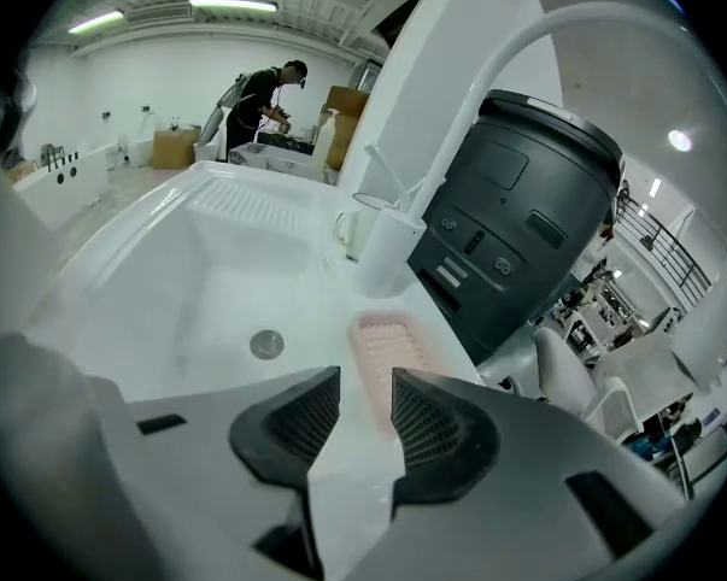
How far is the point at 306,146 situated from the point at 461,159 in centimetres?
129.9

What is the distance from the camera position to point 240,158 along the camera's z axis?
530 millimetres

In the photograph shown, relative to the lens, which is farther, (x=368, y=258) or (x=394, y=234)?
(x=368, y=258)

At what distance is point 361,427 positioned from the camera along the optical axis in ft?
0.407

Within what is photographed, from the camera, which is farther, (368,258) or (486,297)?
(486,297)

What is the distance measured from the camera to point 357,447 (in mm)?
110

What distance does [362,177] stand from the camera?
1.593ft

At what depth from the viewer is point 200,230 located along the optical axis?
274 mm

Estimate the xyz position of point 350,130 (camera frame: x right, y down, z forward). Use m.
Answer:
(-0.111, -1.291, 1.169)

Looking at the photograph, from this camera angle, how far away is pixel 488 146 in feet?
1.327

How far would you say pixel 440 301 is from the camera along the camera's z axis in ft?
2.062

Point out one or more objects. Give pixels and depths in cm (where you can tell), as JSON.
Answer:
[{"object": "person", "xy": [258, 100]}, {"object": "pink ribbed soap dish", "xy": [386, 354], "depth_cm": 18.3}, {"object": "dark grey bin", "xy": [522, 207], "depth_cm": 37.8}, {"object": "white cup", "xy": [362, 228], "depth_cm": 24.7}]

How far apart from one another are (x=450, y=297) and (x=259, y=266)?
0.584 metres

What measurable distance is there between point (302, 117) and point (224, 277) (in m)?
2.541

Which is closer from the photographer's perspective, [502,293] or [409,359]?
[409,359]

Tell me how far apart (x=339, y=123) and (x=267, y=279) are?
4.930 feet

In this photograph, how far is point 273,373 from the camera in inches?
10.62

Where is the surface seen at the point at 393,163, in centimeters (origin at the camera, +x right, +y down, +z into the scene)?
(9.1, -38.4, 47.3)
